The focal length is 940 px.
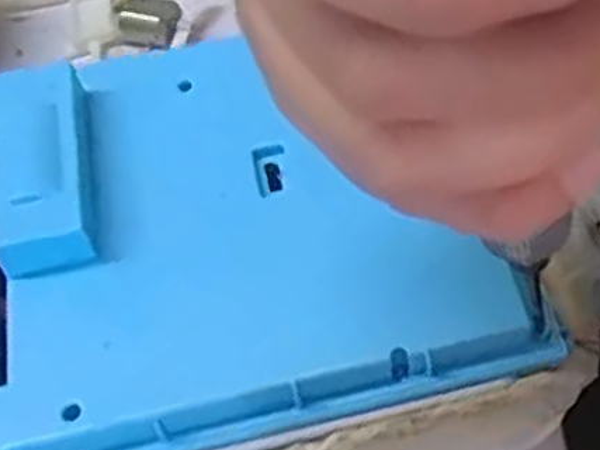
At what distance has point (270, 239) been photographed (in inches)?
10.44

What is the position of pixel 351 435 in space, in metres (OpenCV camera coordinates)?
(0.014, 0.053, 0.248)

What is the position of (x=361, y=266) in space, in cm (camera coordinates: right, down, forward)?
(1.7, 1.1, 25.8)

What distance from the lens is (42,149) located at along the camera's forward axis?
0.875ft

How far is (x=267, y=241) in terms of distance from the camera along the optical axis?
26.5 cm

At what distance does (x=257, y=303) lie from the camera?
25.6 cm

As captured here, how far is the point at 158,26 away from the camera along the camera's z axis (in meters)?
0.387

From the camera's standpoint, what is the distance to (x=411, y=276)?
0.254 meters

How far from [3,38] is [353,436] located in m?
0.259

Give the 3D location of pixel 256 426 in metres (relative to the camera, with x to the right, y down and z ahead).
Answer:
(-0.010, 0.050, 0.248)

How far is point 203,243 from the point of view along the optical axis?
26.5 centimetres

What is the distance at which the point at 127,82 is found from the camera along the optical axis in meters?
0.295

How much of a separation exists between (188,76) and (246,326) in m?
0.087

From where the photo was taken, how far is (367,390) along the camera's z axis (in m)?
0.247
